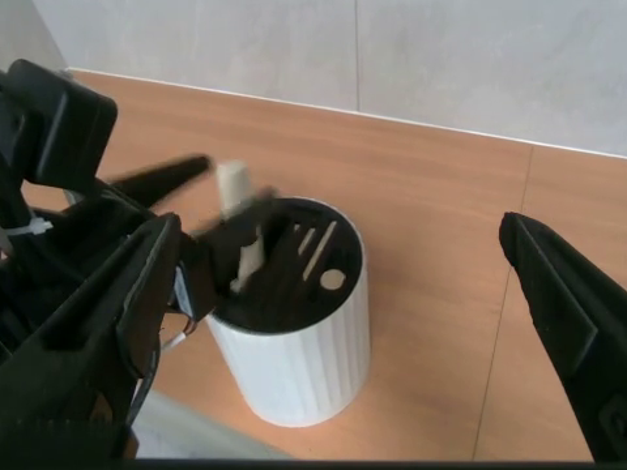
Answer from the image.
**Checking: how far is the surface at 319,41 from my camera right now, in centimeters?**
71.8 centimeters

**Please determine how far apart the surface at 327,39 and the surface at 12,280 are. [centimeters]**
62.7 centimeters

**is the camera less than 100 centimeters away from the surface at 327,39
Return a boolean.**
true

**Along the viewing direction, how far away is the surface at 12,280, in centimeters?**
22.6 centimeters

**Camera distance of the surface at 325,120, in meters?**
0.827 meters

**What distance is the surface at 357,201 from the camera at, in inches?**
27.4 inches

